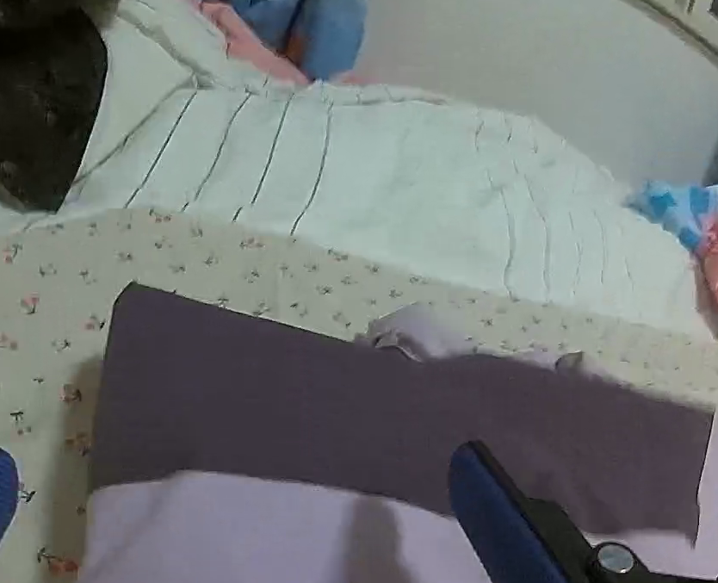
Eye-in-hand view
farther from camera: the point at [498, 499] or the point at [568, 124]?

The point at [568, 124]

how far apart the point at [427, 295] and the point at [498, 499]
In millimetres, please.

About 370 millimetres

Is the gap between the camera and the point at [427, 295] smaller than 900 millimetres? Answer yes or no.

Yes

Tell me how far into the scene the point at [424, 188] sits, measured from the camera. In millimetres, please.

About 590 millimetres

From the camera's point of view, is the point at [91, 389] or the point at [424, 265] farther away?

The point at [424, 265]

